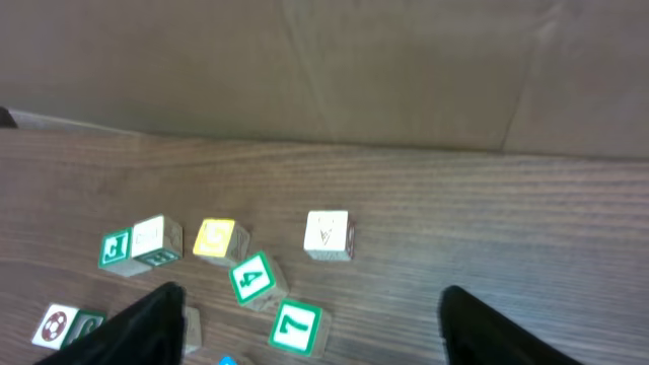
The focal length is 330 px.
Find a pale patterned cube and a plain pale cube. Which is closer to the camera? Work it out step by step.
Pale patterned cube: pixel (156, 251), depth ≈ 27.5 cm
Plain pale cube: pixel (330, 224), depth ≈ 24.1 cm
Compare the depths: 24.1 < 27.5
Closer: plain pale cube
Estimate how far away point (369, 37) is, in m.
0.205
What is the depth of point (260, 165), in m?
0.327
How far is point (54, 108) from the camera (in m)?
0.454
